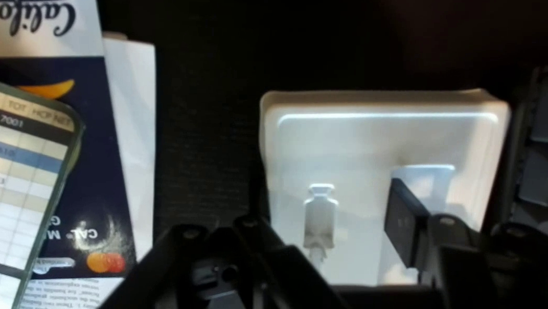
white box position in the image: (361, 177)
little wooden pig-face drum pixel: not in the image
